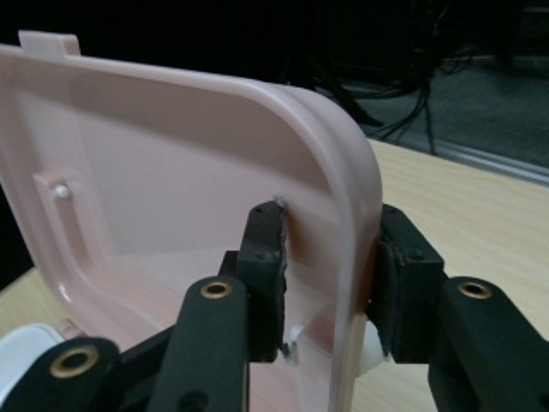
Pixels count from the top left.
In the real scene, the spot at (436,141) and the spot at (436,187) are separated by 1.17 m, point to point.
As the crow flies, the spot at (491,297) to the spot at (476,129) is 1.61 m.
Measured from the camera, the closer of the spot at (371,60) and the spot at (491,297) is the spot at (491,297).
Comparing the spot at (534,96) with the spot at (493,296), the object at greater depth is the spot at (534,96).
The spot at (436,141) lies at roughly 1.46 m from the camera.
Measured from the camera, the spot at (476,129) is 1.45 m away.
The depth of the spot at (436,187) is 0.41 m.
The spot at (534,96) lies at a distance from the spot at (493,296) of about 1.84 m.
